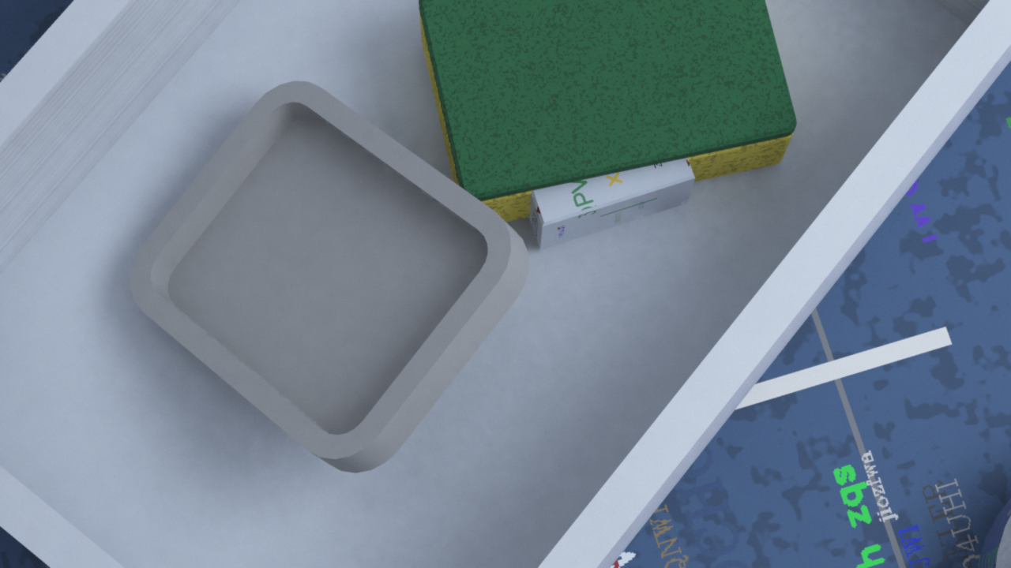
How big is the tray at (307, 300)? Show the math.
Physical span ≈ 8.0 cm
Edge pixels: (237, 390), (419, 158)
Span in the image = sqrt((419 - 237)^2 + (390 - 158)^2) = 295 px
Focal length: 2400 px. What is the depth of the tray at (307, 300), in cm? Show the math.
Depth = focal length * physical span / span in the image = 2400 * 8.0 / 295 = 65.1 cm
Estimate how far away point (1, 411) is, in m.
0.678
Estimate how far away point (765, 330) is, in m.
0.612
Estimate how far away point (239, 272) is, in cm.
67.3
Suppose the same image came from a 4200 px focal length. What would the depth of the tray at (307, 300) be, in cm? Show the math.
Depth = focal length * physical span / span in the image = 4200 * 8.0 / 295 = 113.9 cm
